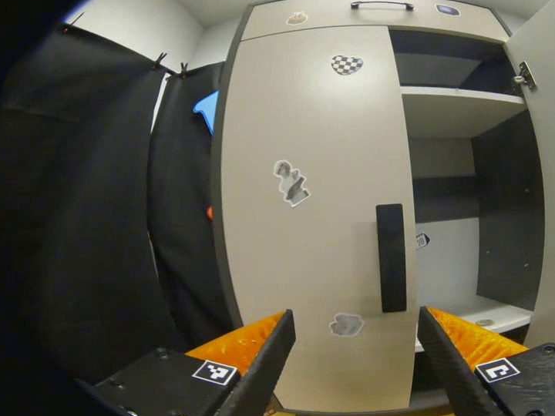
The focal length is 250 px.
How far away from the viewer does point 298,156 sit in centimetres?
30.1

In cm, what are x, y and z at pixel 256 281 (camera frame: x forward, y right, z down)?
(32.1, -3.3, 11.0)

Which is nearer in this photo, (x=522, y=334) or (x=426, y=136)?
(x=522, y=334)

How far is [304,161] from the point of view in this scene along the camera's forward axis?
0.981 feet

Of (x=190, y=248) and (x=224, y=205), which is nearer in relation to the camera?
(x=224, y=205)

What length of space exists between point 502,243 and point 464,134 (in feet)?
0.981

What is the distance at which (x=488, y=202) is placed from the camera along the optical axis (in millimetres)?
394

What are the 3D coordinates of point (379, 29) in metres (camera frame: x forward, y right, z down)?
(0.269, 0.127, -0.324)

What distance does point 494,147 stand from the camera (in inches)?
13.52

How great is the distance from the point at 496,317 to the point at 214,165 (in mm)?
563

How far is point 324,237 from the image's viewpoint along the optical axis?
292 millimetres

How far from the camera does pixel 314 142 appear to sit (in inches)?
11.65

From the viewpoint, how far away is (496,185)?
1.170 feet

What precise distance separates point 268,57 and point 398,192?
30.1 cm

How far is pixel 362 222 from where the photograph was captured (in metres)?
0.278

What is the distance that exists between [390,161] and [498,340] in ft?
0.823

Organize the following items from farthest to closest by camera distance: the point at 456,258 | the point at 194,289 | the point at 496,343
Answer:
the point at 194,289 > the point at 456,258 > the point at 496,343

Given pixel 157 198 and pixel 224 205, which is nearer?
pixel 224 205

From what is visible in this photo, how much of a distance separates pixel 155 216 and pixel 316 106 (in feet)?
2.601

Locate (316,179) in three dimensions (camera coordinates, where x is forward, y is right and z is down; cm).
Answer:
(29.5, 4.6, -4.0)

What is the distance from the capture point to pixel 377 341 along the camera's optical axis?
0.892 ft

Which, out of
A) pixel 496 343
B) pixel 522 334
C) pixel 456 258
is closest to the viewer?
pixel 496 343

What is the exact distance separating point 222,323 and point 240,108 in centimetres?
82.6
